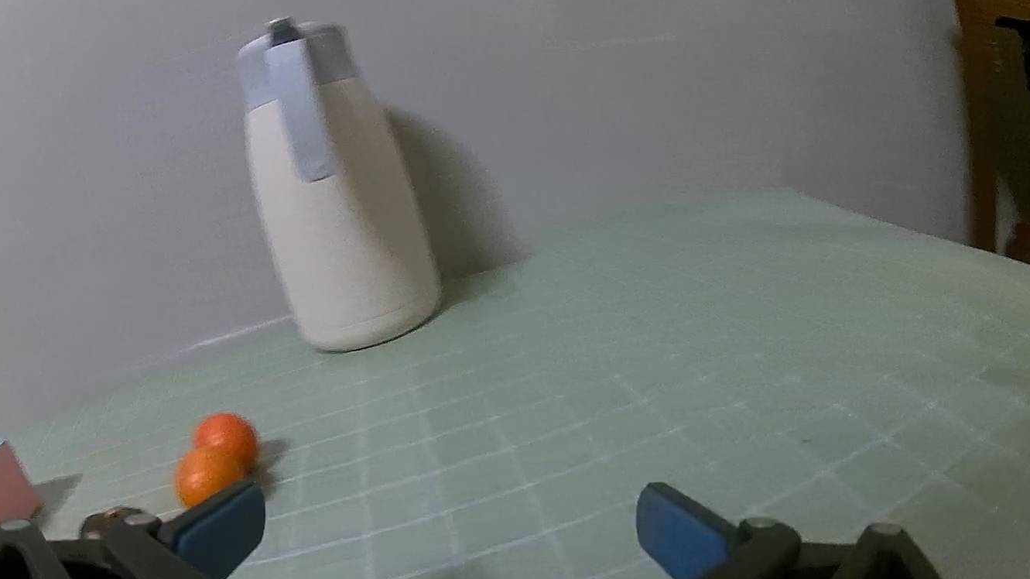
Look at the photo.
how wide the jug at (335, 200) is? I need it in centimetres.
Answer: Close to 12.6 centimeters.
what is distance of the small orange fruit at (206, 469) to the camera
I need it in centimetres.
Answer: Close to 28.2 centimeters.
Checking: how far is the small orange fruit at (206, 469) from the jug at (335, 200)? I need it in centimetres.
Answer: It's about 23.6 centimeters.
